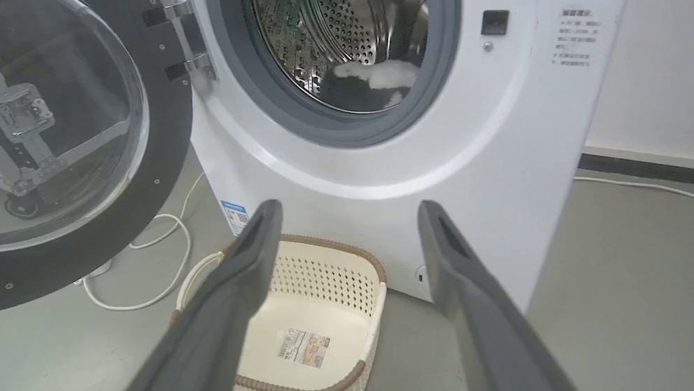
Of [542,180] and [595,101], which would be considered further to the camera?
[542,180]

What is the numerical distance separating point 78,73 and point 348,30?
50.2 cm

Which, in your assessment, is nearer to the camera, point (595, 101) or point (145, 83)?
point (595, 101)

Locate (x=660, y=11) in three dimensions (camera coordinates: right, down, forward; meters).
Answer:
(0.602, -0.352, 0.634)

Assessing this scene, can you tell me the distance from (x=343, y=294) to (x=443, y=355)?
0.640 ft

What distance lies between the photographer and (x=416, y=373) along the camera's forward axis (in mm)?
549

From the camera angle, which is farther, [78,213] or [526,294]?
[526,294]

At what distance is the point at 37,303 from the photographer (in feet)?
2.493

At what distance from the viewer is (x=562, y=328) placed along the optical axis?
574mm

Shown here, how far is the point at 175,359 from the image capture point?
0.199 ft

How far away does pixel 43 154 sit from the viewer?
36.6 cm

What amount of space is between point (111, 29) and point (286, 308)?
521 millimetres

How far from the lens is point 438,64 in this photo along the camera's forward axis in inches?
14.42

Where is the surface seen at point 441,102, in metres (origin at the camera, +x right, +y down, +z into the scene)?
(0.108, -0.106, 0.394)

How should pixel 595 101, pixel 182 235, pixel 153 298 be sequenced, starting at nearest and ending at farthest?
1. pixel 595 101
2. pixel 153 298
3. pixel 182 235

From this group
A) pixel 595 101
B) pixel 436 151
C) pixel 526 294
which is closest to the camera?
pixel 595 101

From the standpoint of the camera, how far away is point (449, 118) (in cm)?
40.0

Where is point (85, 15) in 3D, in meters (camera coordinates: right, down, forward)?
(-0.289, -0.199, 0.359)

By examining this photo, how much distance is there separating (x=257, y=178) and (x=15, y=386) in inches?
23.86

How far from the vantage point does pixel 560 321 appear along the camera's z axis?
1.914 feet

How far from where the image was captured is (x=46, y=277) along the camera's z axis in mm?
406

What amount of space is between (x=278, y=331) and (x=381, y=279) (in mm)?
244

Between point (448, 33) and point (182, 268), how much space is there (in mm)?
727
